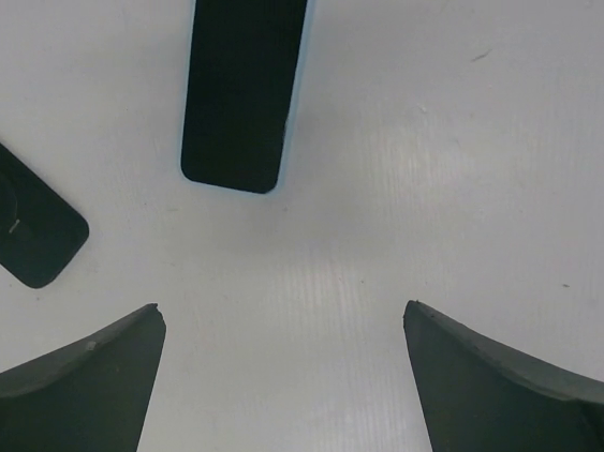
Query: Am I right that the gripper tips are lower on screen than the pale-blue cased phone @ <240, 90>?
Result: Yes.
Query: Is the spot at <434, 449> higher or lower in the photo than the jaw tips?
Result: In the photo, the spot at <434, 449> appears lower than the jaw tips.
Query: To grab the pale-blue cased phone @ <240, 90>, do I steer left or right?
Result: Looks like left.
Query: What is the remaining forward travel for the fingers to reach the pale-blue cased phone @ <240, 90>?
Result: Estimated 6.9 in.
